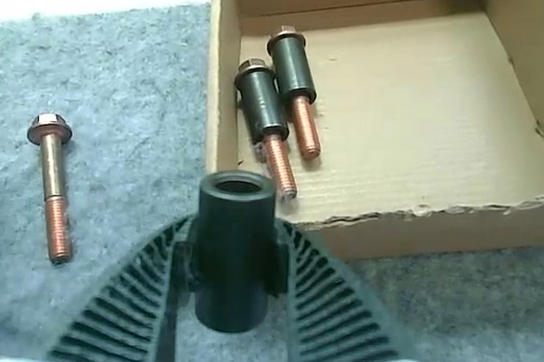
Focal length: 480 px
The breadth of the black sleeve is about 2.2 centimeters.
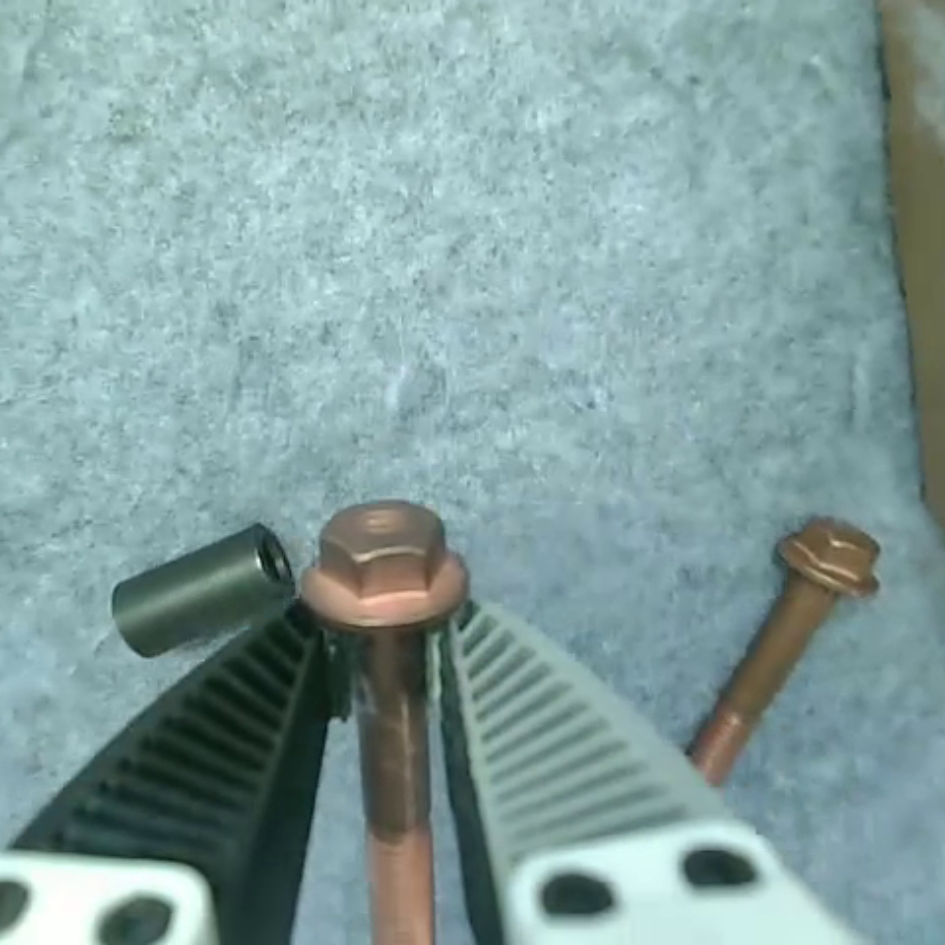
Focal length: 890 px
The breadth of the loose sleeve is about 1.8 centimeters.
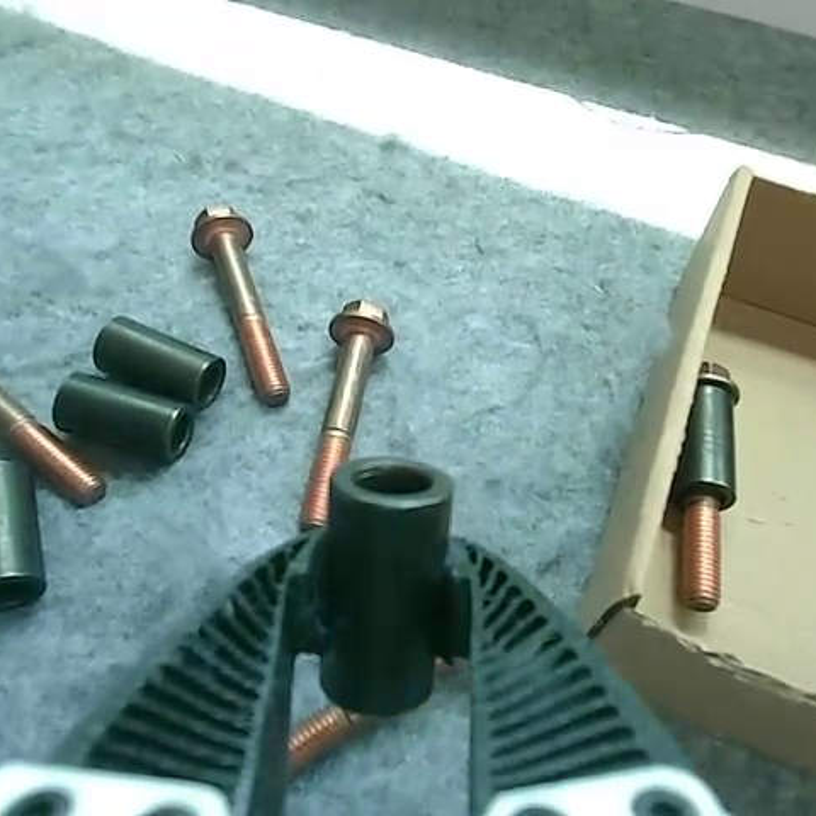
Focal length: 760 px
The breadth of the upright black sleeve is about 2.2 centimeters.
